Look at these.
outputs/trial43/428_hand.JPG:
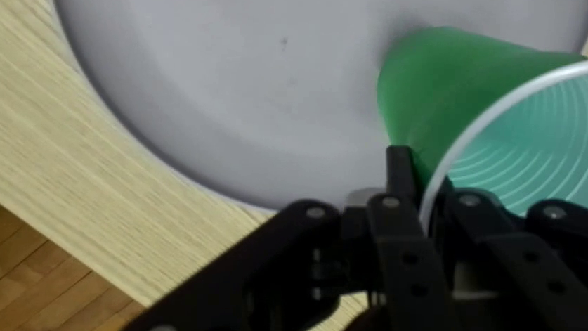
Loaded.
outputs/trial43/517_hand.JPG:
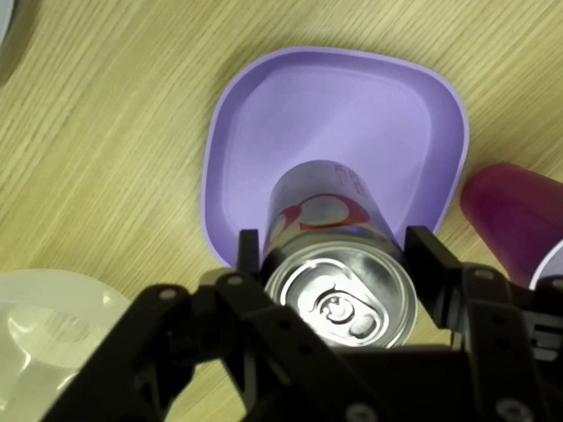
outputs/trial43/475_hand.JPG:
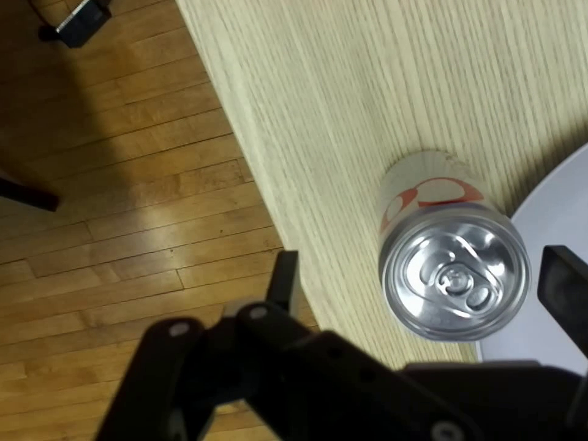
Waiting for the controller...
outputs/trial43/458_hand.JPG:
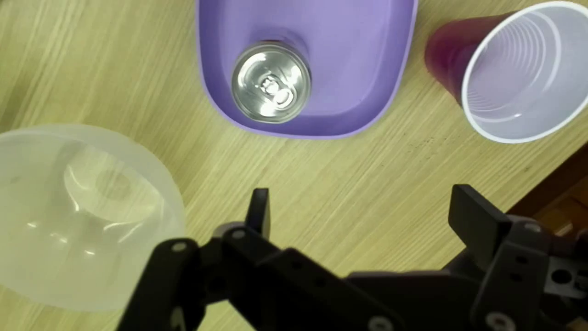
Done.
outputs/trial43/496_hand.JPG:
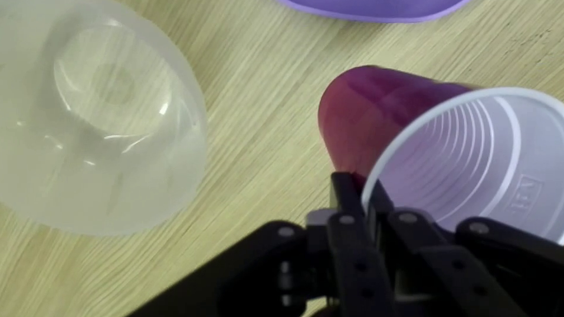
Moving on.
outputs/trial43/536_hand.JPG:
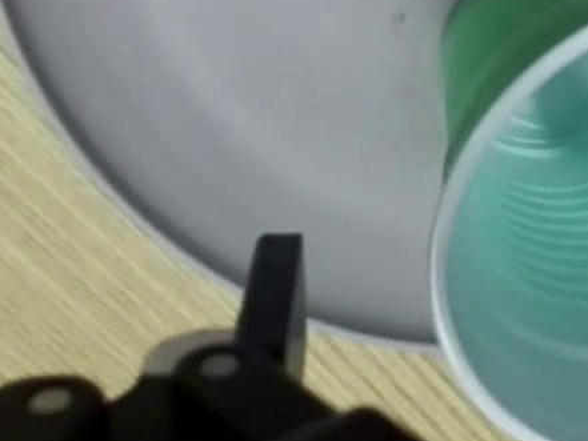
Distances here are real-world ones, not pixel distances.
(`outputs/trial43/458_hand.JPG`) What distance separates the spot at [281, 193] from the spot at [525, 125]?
243 mm.
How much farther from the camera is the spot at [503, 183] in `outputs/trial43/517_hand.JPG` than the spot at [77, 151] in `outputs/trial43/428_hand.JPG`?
52 mm.
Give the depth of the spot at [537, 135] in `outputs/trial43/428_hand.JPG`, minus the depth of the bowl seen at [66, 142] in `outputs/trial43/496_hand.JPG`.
-179 mm.
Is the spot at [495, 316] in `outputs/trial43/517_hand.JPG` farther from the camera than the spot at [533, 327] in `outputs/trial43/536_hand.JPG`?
No.
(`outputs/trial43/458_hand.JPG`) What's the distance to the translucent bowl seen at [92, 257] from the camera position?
377 mm.
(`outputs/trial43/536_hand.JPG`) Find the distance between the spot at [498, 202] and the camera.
254 mm.
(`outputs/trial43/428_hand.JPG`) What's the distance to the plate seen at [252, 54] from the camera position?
255 mm.
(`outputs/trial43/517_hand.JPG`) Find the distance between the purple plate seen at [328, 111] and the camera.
316 mm.
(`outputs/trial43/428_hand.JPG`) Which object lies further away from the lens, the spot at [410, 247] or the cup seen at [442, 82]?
The cup seen at [442, 82].
